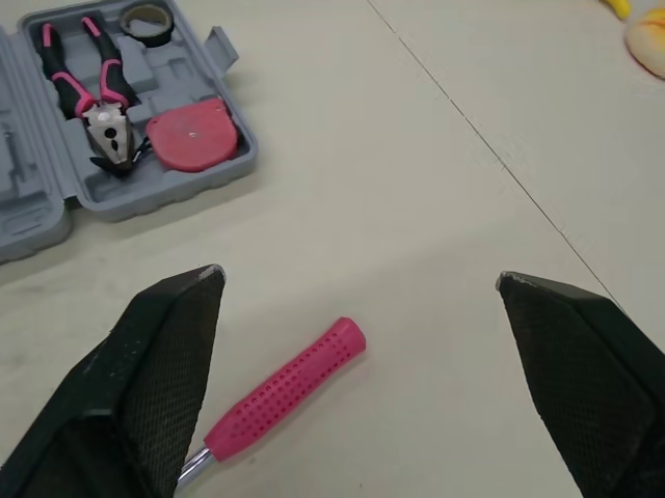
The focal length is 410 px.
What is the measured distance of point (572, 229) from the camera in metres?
0.305

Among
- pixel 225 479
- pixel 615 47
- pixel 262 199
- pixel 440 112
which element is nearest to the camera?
pixel 225 479

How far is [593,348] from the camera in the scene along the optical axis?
0.218 feet

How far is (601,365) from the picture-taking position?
2.56 inches

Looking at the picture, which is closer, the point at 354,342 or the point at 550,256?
the point at 354,342

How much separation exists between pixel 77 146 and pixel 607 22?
528 mm

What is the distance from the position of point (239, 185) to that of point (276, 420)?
15.8 centimetres

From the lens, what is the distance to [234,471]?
0.686 feet

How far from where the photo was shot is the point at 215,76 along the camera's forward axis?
0.302 meters

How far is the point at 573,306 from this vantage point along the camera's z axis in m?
0.073

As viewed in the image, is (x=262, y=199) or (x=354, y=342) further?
(x=262, y=199)

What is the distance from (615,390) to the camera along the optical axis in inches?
2.45

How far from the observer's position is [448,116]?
1.120ft

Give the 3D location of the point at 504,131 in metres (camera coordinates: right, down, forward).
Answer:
(0.145, -0.103, 0.343)

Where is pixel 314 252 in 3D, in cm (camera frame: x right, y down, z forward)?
(-1.3, 0.0, 27.0)

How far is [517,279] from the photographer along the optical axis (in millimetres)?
94

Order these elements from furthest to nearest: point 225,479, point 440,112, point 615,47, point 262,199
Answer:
1. point 615,47
2. point 440,112
3. point 262,199
4. point 225,479

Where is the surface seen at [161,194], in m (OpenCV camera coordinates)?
(-0.111, -0.037, 0.261)

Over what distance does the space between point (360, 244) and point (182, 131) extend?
0.144 m

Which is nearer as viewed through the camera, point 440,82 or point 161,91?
point 161,91

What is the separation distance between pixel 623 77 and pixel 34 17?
1.725ft

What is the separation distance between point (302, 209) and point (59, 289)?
15.7 centimetres
